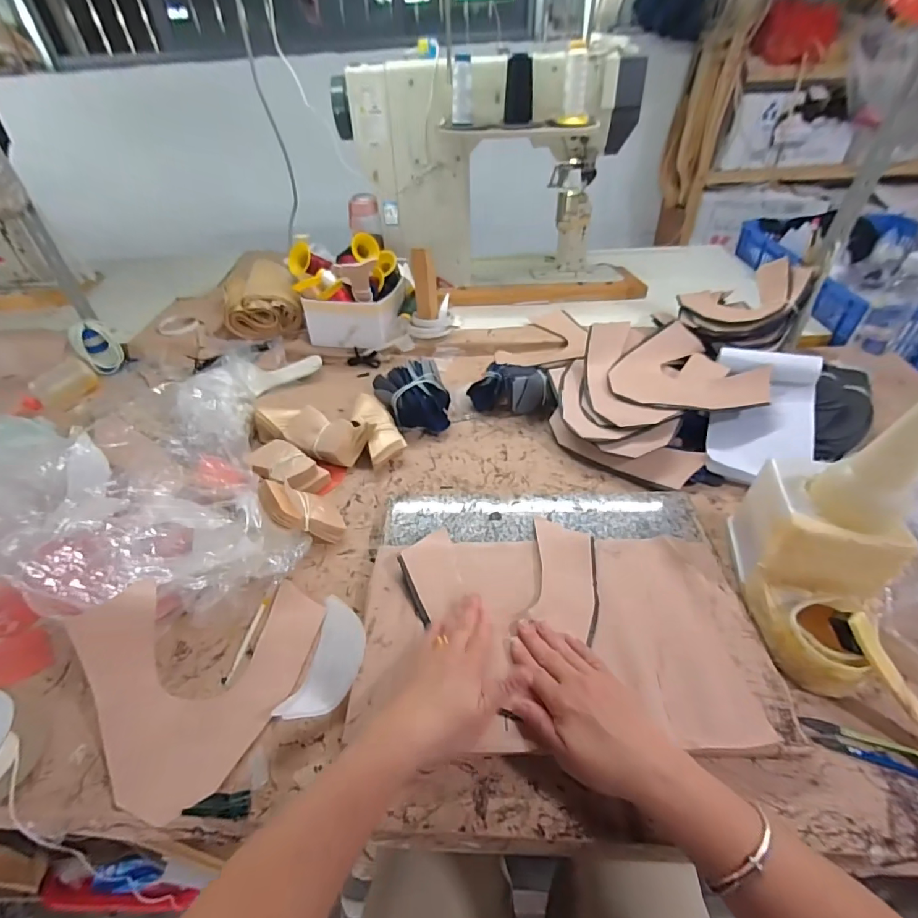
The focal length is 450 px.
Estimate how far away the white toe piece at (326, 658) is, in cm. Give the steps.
Edges: (341, 599), (285, 720)
Physical size ≈ 13.7 cm
Size in pixels = √((341 - 285)² + (720 - 599)²) = 133 px
Depth = focal length × physical size / size in pixels = 450 × 13.7 / 133 = 46.4 cm
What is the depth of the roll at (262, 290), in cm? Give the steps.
Edges: (262, 251), (262, 341)
Physical size ≈ 19.4 cm
Size in pixels = 341 - 251 = 90 px
Depth = focal length × physical size / size in pixels = 450 × 19.4 / 90 = 97.0 cm
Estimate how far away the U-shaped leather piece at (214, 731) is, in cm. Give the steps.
Edges: (63, 622), (322, 622)
Physical size ≈ 23.8 cm
Size in pixels = 322 - 63 = 259 px
Depth = focal length × physical size / size in pixels = 450 × 23.8 / 259 = 41.4 cm
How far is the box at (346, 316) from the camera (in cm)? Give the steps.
Edges: (303, 314), (405, 295)
Physical size ≈ 21.3 cm
Size in pixels = √((405 - 303)² + (314 - 295)²) = 104 px
Depth = focal length × physical size / size in pixels = 450 × 21.3 / 104 = 92.2 cm
